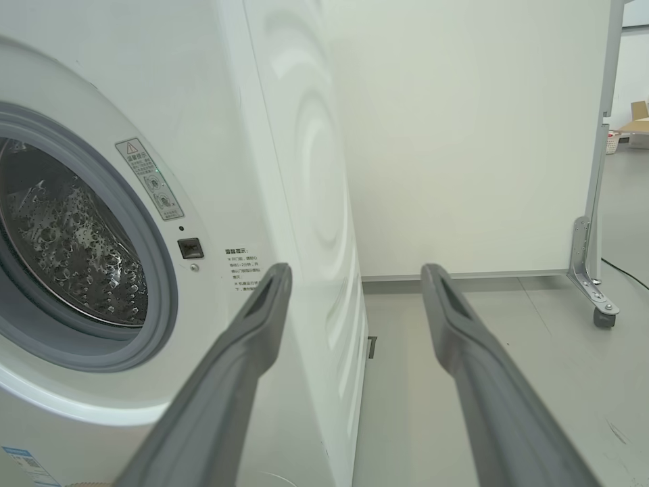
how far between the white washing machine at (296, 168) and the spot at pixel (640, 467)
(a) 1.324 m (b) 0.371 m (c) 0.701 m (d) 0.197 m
(c) 0.701 m
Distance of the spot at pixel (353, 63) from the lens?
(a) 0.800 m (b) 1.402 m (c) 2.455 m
(a) 0.800 m
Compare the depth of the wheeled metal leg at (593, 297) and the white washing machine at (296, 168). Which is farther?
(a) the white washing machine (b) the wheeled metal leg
(b) the wheeled metal leg
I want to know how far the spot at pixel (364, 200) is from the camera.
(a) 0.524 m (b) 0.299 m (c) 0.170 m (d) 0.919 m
(d) 0.919 m
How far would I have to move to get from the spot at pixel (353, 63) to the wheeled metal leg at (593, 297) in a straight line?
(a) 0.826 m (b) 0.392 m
(a) 0.826 m
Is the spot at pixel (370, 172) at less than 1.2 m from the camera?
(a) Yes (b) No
(a) Yes
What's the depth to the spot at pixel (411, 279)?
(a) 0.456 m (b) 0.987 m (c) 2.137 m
(b) 0.987 m
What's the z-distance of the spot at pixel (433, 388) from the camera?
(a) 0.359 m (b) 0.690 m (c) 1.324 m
(b) 0.690 m
